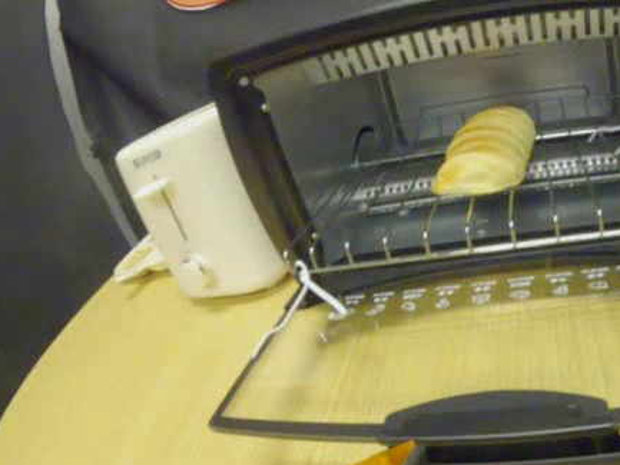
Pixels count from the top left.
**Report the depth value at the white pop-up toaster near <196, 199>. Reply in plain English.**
The camera depth at the white pop-up toaster near <196, 199> is 33.7 cm.

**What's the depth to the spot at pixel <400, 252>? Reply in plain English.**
The range from the camera to the spot at pixel <400, 252> is 26.9 cm.

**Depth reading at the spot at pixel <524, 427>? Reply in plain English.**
Relative to the camera, the spot at pixel <524, 427> sits at a depth of 12.2 cm.

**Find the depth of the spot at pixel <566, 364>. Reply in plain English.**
The estimated depth of the spot at pixel <566, 364> from the camera is 18.5 cm.

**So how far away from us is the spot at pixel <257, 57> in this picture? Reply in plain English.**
The spot at pixel <257, 57> lies at roughly 23.1 cm from the camera.

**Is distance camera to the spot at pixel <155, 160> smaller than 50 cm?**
Yes

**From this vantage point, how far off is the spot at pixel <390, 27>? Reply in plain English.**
The z-distance from the camera to the spot at pixel <390, 27> is 19.8 cm.

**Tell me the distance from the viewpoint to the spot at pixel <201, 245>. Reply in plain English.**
Seen from the camera, the spot at pixel <201, 245> lies at a depth of 36.1 cm.

